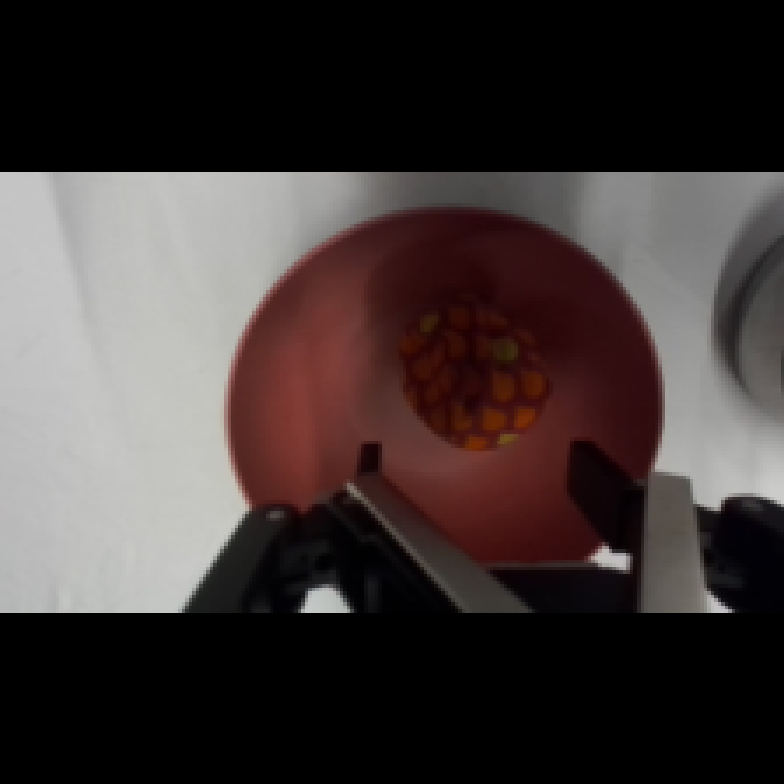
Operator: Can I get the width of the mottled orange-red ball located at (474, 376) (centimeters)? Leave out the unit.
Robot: 7.3
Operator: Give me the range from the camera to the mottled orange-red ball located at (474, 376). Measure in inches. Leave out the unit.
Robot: 8.1
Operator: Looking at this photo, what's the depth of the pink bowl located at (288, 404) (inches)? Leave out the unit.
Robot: 8.0
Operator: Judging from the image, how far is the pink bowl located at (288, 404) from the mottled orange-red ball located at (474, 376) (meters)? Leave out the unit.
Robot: 0.090
